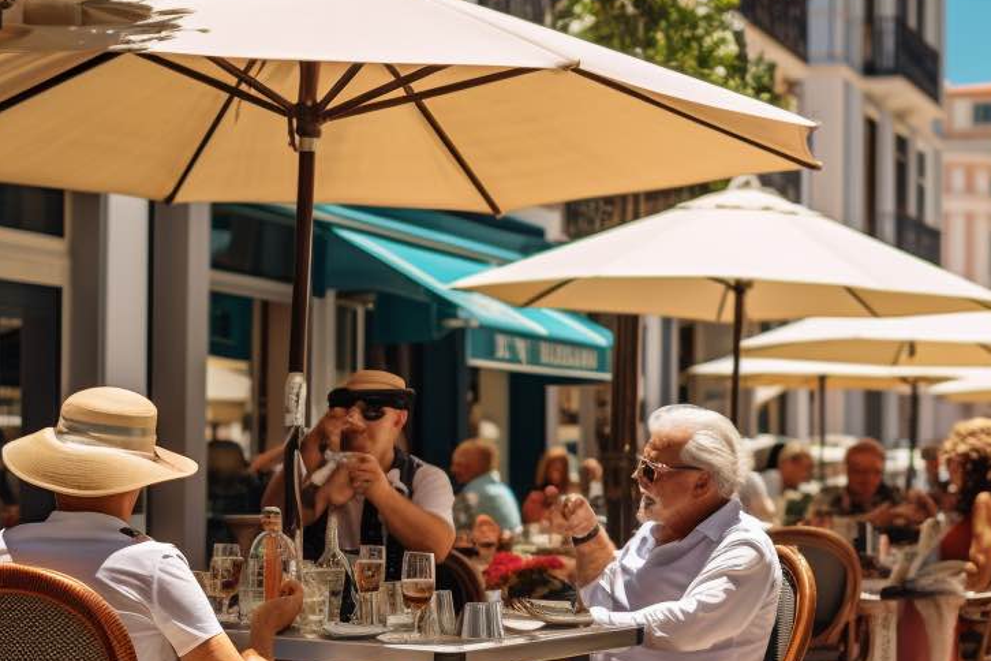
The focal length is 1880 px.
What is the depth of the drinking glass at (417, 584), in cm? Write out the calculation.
Endpoints: (426, 552), (413, 626)
Real span ≈ 20.6 cm
Apparent span = √((426 - 413)² + (626 - 552)²) = 75 px
Depth = focal length × real span / apparent span = 1880 × 20.6 / 75 = 516.4 cm
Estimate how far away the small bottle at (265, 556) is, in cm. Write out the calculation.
Endpoints: (280, 510), (250, 618)
Real span ≈ 30.5 cm
Apparent span = √((280 - 250)² + (618 - 510)²) = 112 px
Depth = focal length × real span / apparent span = 1880 × 30.5 / 112 = 512.0 cm
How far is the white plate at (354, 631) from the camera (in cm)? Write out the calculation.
Endpoints: (323, 629), (384, 632)
Real span ≈ 16.8 cm
Apparent span = √((384 - 323)² + (632 - 629)²) = 61 px
Depth = focal length × real span / apparent span = 1880 × 16.8 / 61 = 517.8 cm
